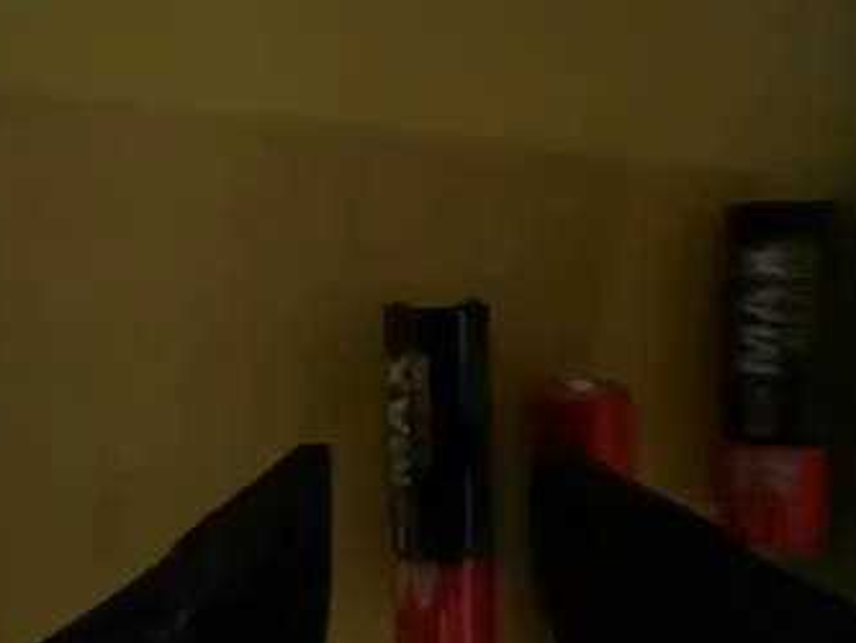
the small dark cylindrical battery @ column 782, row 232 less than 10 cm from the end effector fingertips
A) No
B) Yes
B) Yes
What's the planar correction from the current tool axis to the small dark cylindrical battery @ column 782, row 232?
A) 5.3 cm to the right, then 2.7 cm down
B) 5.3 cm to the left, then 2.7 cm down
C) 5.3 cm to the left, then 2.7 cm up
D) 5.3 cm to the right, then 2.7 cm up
D) 5.3 cm to the right, then 2.7 cm up
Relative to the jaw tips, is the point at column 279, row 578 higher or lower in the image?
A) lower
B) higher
A) lower
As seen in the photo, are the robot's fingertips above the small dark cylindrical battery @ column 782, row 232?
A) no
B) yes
A) no
